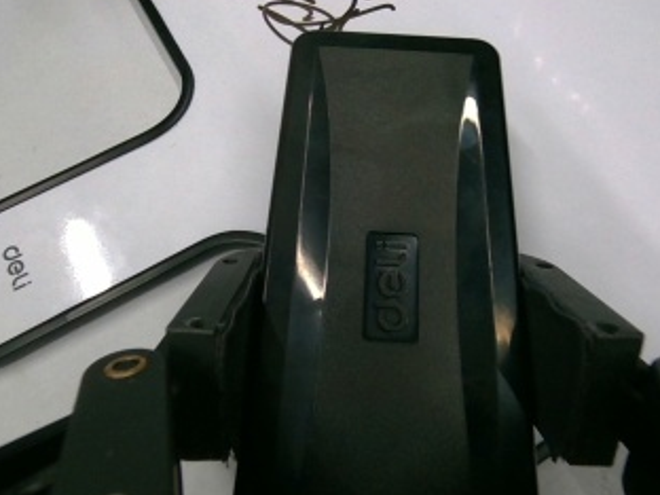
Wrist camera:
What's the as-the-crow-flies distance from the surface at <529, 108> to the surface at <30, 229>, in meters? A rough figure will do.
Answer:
0.14 meters.
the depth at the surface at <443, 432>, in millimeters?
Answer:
68 millimeters.
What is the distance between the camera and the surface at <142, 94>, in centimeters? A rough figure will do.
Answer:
14 centimeters.
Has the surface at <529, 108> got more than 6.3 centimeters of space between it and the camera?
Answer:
Yes.
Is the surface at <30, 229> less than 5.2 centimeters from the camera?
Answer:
No.
